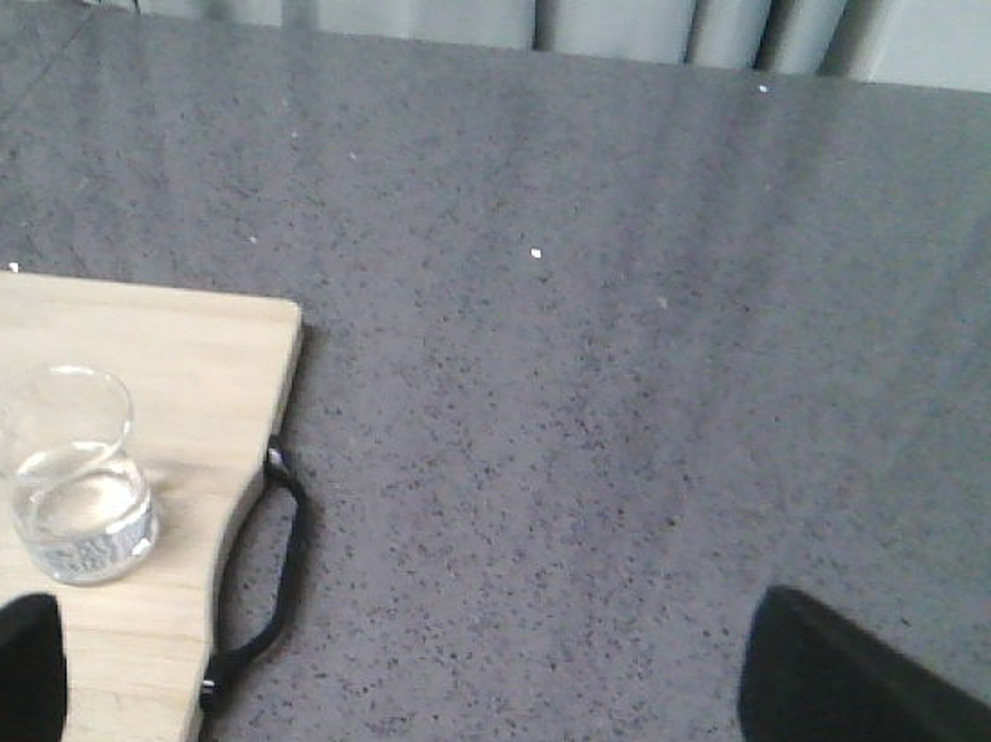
Prompt: Side of the black strap at column 224, row 667 with respect to the end effector: left or right?
Response: left

Prompt: How far do you have to raise or lower the gripper, in its own frame, to point straight at the black strap at column 224, row 667?
Response: down by 4.2 in

Prompt: How far is the black strap at column 224, row 667 in front of your fingers, counting only the direction they point?
Response: 5.6 in

